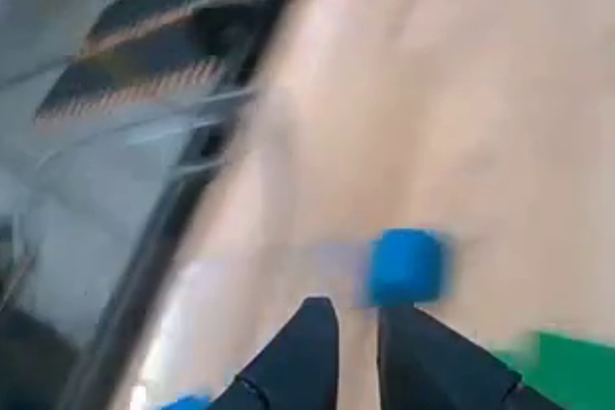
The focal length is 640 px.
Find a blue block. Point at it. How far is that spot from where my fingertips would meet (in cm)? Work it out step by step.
Where the fingertips would meet: pixel (352, 338), depth ≈ 11.0 cm
Blue block: pixel (409, 257), depth ≈ 28.8 cm
Forward = object depth − fingertip depth = 28.8 − 11.0 = 17.8 cm
Right of the fingertips ≈ 4.2 cm
Down from the fingertips ≈ -0.5 cm
Total distance = √(forward² + right² + down²) = √(17.8² + 4.2² + (-0.5)²) = 18.3 cm
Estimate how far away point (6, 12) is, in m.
3.31
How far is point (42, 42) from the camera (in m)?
3.44
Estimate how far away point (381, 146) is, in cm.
37.0
